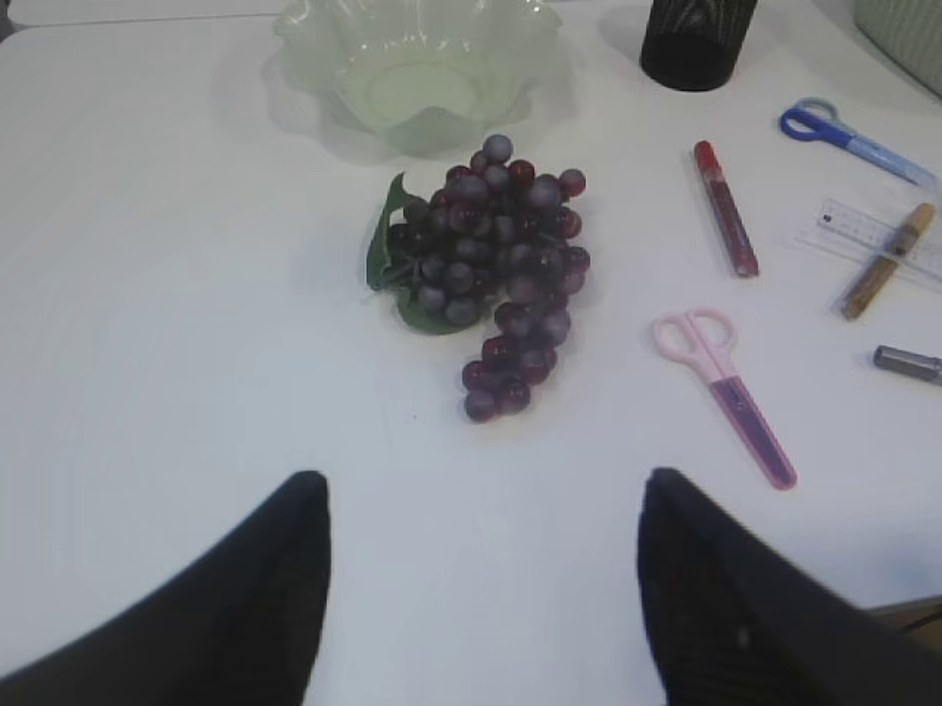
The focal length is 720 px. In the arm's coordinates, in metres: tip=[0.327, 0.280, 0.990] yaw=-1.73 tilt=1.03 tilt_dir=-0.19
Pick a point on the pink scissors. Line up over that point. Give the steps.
Pink scissors: at (708, 356)
Going straight down, the gripper lands: below the picture
Gap right in the picture: about 0.150 m
Gap up in the picture: about 0.203 m
Picture right, in the arm's axes = (cos(yaw), sin(yaw)) = (cos(-1.73), sin(-1.73)) = (-0.159, -0.987)
Picture up, in the arm's axes = (-sin(yaw), cos(yaw)) = (0.987, -0.159)
Move = gap right * picture right + gap up * picture up = 0.150 * (-0.159, -0.987) + 0.203 * (0.987, -0.159) = (0.177, -0.180) m
Target = tip + move = (0.327, 0.280) + (0.177, -0.180) = (0.504, 0.100) m
Distance to move = sqrt(0.177^2 + (-0.180)^2) = 0.252 m
Already lined up (within 0.02 m)? 0.252 >= 0.02, so no
